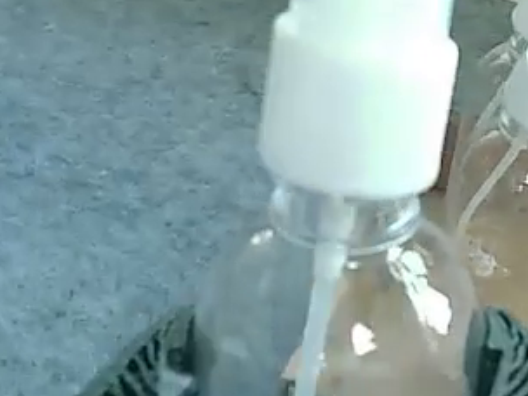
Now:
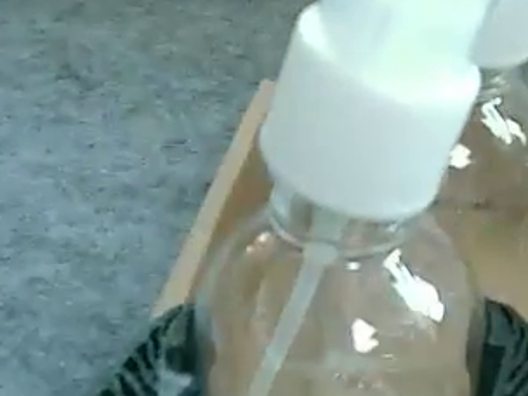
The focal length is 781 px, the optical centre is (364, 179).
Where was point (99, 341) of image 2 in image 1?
hidden
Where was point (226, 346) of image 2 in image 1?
moved
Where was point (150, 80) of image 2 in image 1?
hidden
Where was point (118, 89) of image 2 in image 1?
hidden
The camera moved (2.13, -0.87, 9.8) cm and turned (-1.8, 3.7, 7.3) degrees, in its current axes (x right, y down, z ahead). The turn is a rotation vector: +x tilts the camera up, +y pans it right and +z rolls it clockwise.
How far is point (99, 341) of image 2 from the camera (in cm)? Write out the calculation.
In image 1: hidden, so can't triangulate
Depth by eye: about 21.2 cm
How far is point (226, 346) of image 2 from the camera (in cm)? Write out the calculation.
In image 1: it moved, so can't triangulate
Depth by eye: about 11.2 cm
